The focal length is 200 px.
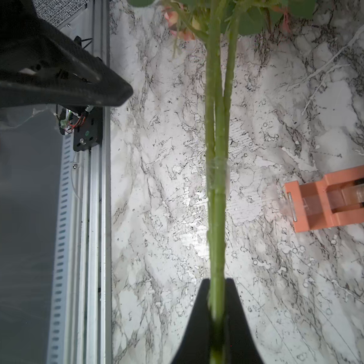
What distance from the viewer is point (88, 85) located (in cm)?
12.4

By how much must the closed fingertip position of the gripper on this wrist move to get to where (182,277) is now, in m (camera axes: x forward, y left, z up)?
(0.187, 0.014, -0.071)

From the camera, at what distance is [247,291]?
23.4 cm

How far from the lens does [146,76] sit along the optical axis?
1.342 ft

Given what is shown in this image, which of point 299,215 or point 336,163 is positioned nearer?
point 299,215

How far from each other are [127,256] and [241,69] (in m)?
0.32

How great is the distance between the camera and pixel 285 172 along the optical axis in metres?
0.24

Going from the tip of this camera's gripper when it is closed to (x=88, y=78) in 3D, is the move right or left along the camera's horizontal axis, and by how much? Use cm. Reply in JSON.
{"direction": "left", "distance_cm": 7.1}

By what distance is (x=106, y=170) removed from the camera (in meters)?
0.41

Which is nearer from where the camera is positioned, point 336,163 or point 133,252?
point 336,163

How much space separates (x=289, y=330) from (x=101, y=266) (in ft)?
0.94

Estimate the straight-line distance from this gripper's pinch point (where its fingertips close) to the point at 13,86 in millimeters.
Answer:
138

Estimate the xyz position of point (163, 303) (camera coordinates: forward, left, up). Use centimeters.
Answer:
(29.0, 2.3, -15.4)

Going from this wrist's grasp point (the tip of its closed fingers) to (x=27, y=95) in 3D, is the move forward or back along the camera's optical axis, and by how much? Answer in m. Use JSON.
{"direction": "forward", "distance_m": 0.025}

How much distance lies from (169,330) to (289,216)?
208 millimetres

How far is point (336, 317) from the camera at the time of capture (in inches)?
7.20

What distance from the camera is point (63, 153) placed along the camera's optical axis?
0.48 meters

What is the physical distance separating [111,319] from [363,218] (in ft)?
1.16

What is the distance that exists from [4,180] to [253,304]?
2.098 feet

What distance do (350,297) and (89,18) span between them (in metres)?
0.76

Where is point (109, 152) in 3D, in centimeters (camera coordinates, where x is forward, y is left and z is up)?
(42.0, 13.3, 5.4)

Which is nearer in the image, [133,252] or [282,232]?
[282,232]

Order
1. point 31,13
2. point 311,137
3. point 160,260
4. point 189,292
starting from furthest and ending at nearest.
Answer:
point 160,260 → point 189,292 → point 311,137 → point 31,13

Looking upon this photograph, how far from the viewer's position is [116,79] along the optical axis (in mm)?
129

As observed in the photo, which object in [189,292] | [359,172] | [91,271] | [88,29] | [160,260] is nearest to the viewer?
[359,172]

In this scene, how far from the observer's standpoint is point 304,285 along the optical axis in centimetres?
20.3

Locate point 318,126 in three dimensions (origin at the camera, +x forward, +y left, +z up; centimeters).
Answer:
(22.6, -17.1, 6.5)
